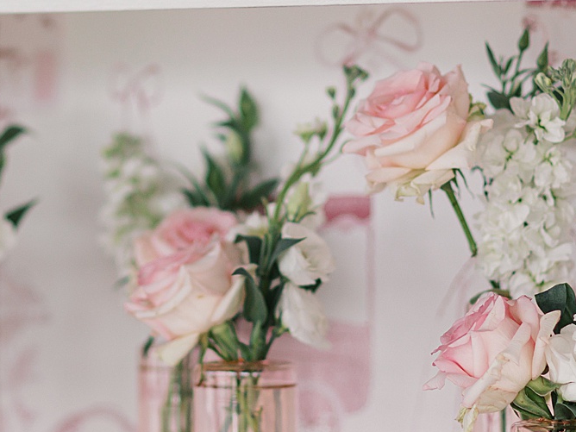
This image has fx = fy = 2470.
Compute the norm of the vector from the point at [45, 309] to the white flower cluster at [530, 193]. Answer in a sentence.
Measured point to point, the point at [45, 309] and the white flower cluster at [530, 193] are 1.2 feet apart.
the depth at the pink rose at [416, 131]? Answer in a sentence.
The estimated depth of the pink rose at [416, 131] from the camera is 4.0 feet.
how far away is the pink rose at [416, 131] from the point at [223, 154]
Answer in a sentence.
A straight line from the point at [223, 154] to the pink rose at [416, 131] would be 0.8 feet long.
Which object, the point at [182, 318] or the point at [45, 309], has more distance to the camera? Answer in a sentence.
Of the point at [182, 318] and the point at [45, 309], the one sitting further away is the point at [45, 309].
